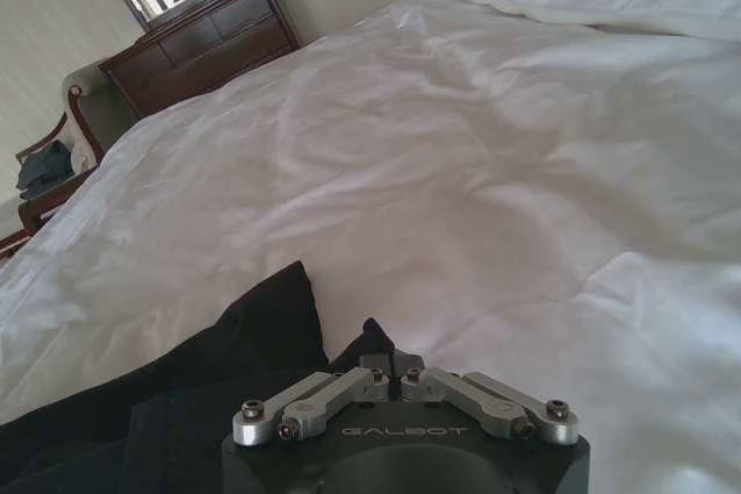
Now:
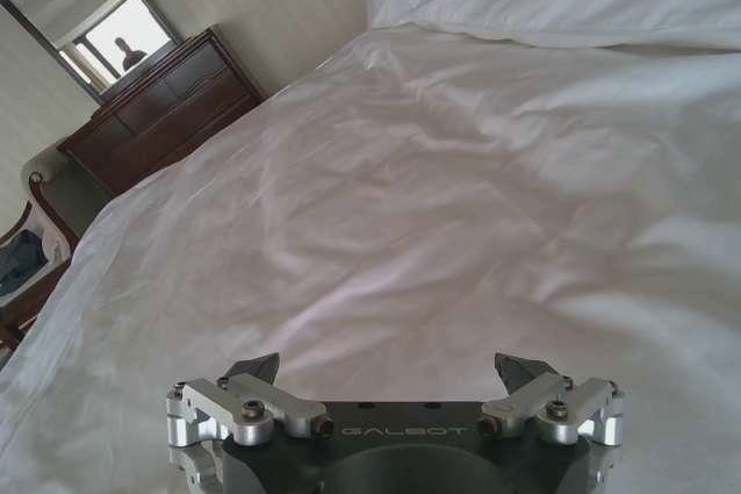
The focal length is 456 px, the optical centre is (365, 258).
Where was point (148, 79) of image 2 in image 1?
[194, 14]
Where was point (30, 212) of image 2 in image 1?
[65, 123]
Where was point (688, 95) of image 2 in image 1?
[628, 65]
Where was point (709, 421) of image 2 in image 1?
[538, 254]
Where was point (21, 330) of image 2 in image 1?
[42, 219]
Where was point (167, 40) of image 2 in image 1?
out of view
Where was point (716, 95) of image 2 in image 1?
[646, 67]
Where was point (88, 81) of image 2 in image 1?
[139, 8]
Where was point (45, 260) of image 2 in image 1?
[72, 172]
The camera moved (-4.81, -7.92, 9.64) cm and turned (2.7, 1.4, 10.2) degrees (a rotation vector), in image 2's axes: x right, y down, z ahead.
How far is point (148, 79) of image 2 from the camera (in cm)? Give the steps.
Same point in image 1: (194, 14)
Lens distortion: small
Without the rotation = (194, 14) rotated by (-2.7, -1.4, -10.2) degrees = (147, 73)
Disparity in y = 73 - 79 = -6 px, too small to triangulate
Depth ~ 258.3 cm
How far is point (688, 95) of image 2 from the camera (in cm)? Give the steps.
Same point in image 1: (628, 65)
Lens distortion: small
Without the rotation = (628, 65) rotated by (-2.7, -1.4, -10.2) degrees = (573, 51)
Disparity in x = 573 - 688 = -115 px
Pixels from centre = 573 - 365 = 208 px
Depth = (focal length * move right - pixels from centre * move ahead) / disparity = (456 * (-4.81) - 208 * 9.64) / (-115) = (-2193.36 - 2005.12) / (-115) = -4198.48 / (-115) = 36.5 cm
